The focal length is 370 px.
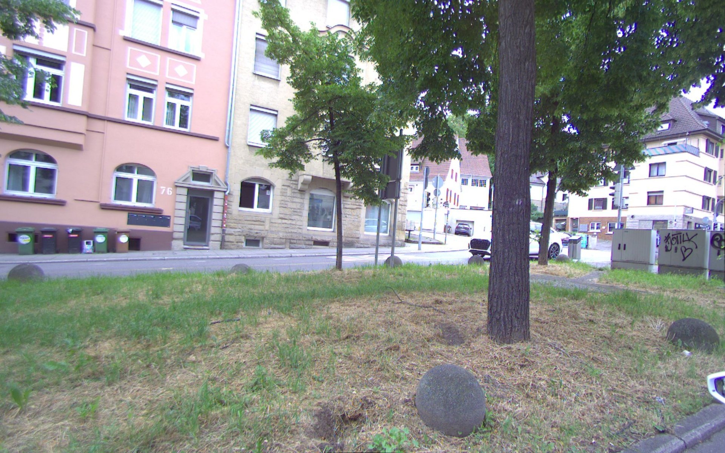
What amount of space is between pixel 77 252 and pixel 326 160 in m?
10.6

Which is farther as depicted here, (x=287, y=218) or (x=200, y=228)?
(x=287, y=218)

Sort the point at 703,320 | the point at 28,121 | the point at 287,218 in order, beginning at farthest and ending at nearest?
the point at 287,218
the point at 28,121
the point at 703,320

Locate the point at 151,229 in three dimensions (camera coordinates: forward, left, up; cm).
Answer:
(1531, 880, 0)

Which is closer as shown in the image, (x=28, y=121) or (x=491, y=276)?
(x=491, y=276)

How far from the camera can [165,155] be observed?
51.1 feet

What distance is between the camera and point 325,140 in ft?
26.7

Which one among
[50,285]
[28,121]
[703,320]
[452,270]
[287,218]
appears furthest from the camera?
[287,218]

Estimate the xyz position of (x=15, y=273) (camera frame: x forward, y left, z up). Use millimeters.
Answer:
(6345, 5967, -720)

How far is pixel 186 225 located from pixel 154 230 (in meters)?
1.34

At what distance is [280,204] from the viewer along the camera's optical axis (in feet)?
59.3

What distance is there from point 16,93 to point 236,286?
4.54m

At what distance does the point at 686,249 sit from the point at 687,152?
38.7m

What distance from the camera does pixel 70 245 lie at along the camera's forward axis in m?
13.6

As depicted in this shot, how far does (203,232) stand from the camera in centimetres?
1670

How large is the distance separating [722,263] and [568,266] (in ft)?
12.6

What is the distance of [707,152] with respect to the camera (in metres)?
42.3

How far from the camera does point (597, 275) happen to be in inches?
386

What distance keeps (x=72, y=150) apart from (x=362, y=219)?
1294cm

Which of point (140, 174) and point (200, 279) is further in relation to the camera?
point (140, 174)

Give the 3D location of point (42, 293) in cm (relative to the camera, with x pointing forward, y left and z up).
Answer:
(522, 453, -87)

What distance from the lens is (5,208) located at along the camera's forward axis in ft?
43.3

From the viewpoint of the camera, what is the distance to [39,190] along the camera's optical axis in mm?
13790
